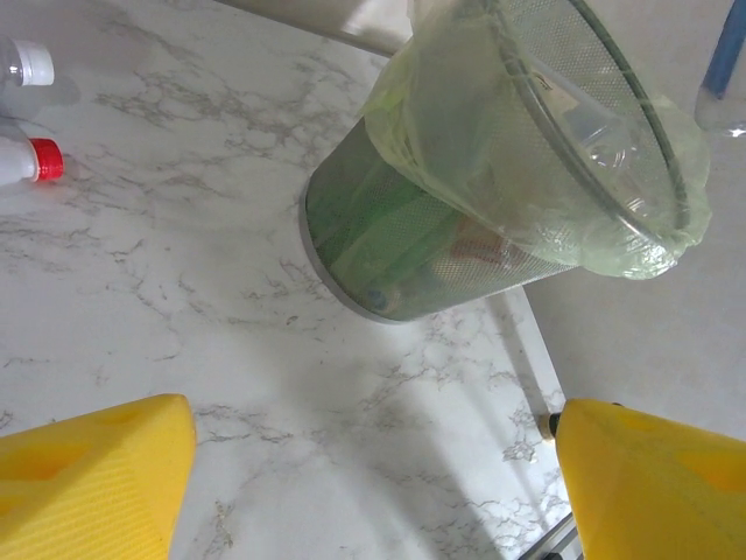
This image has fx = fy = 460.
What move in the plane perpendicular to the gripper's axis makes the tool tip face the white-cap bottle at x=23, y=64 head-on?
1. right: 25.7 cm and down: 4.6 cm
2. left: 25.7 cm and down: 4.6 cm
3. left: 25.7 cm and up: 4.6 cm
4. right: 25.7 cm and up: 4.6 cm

3.

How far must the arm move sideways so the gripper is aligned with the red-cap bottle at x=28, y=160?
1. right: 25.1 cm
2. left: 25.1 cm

2.

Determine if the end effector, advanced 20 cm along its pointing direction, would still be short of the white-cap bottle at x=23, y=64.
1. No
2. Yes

2.

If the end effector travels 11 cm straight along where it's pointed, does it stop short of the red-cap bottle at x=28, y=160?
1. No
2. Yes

2.

